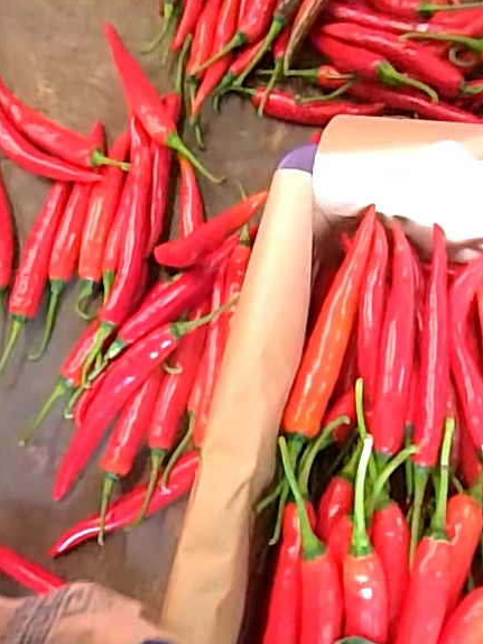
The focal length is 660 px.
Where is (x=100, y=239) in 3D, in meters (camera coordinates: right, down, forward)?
(-0.099, -0.058, 0.477)

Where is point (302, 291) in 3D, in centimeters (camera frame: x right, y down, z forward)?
(3.2, -1.6, 34.3)

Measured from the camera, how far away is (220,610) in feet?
0.953

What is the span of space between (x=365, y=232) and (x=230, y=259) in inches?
4.23

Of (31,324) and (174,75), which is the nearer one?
(31,324)

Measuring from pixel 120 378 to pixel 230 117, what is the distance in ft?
0.706

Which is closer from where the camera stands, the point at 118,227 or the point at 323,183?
the point at 323,183

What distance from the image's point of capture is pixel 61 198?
49.1 cm

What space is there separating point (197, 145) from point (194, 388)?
7.38 inches

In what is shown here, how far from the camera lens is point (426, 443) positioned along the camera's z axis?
1.032 ft

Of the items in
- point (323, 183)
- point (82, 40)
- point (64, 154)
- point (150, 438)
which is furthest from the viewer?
point (82, 40)

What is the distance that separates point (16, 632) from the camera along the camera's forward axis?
22.0 centimetres

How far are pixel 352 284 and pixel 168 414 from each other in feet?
0.510

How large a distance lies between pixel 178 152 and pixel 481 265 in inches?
9.09

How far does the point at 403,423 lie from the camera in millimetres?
332

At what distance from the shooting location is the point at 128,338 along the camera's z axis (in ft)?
1.443

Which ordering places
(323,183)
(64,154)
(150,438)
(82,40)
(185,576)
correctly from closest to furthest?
1. (185,576)
2. (323,183)
3. (150,438)
4. (64,154)
5. (82,40)

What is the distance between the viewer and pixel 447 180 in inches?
13.11

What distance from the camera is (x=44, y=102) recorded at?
53.8 cm

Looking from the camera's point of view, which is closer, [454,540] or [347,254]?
[454,540]

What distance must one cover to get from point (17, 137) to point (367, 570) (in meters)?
0.400

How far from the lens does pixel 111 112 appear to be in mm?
516

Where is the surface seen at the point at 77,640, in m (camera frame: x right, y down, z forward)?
(-0.052, 0.102, 0.214)
